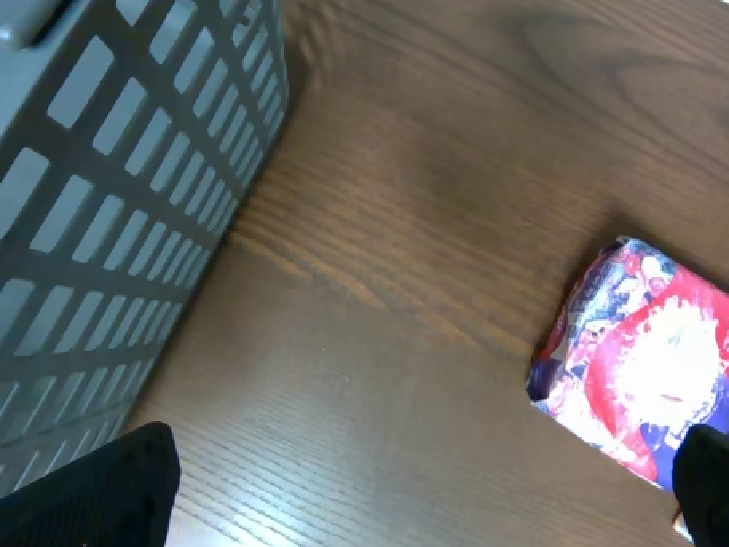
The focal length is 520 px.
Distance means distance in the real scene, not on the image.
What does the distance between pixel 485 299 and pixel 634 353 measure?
111 mm

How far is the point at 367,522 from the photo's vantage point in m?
0.359

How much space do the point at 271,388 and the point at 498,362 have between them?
0.163 m

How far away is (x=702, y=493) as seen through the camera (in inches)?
3.17

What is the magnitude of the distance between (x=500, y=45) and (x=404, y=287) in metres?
0.214

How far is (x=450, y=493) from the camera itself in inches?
14.13

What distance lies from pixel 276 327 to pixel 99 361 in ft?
0.466

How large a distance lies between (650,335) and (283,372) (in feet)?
0.813

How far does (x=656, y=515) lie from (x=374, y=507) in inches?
7.97

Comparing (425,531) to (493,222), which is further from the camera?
(493,222)

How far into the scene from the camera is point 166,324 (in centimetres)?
32.7

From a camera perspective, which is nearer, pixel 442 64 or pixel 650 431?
pixel 650 431

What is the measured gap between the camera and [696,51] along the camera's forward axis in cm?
40.1

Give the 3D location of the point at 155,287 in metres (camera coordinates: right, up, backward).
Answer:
(-0.105, -0.007, -0.278)

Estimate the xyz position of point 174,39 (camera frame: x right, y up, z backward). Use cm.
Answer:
(-6.7, 8.4, -19.2)

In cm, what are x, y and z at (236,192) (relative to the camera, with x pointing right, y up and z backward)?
(-7.9, 5.1, -33.6)

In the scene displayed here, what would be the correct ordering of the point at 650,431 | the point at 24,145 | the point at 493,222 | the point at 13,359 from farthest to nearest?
the point at 493,222
the point at 650,431
the point at 13,359
the point at 24,145

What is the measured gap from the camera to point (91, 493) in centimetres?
7.7

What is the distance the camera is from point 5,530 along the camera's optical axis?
6.4 cm

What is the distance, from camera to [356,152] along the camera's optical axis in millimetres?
400

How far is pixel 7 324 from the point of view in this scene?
176 millimetres

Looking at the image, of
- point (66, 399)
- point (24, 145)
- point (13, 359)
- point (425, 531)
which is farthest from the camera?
point (425, 531)

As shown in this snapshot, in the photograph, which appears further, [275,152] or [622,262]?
[275,152]
